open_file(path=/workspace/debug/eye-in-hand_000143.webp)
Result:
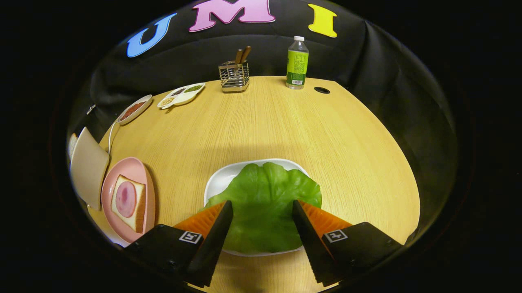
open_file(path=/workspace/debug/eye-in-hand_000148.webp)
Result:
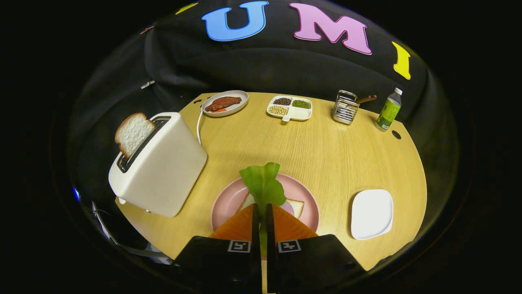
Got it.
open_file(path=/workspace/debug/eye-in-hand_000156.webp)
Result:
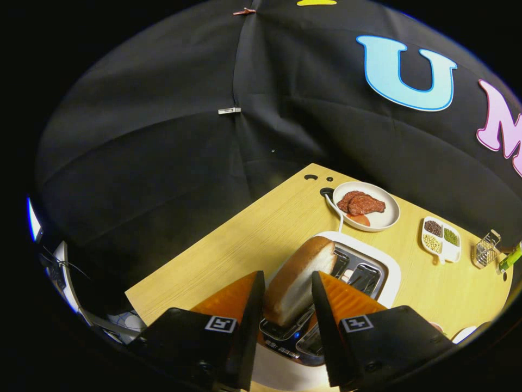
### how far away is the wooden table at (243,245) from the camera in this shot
Maybe 0.381 m.

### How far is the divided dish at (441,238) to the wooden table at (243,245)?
About 0.532 m, straight-line.

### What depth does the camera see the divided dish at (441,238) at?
Close to 0.281 m.

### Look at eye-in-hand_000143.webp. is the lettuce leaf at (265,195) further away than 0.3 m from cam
No.

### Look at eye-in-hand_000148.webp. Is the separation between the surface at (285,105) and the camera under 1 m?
Yes.

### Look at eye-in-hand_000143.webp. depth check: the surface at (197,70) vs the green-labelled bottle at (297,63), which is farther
The surface at (197,70), it's more distant.

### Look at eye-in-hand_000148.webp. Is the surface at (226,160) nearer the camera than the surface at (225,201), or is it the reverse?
The surface at (225,201), it seems.

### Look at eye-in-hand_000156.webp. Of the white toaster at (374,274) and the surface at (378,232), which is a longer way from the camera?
The surface at (378,232) sits farther back.

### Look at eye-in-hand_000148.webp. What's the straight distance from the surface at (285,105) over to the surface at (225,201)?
It's about 0.430 m.

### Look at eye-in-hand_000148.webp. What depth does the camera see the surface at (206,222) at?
0.233 m, roughly.

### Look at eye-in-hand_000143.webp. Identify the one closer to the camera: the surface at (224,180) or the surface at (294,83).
Looks like the surface at (224,180).

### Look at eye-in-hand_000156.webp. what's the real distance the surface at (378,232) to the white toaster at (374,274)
It comes to 0.299 m.

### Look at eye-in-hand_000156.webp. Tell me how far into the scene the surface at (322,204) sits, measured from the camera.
Close to 0.486 m.

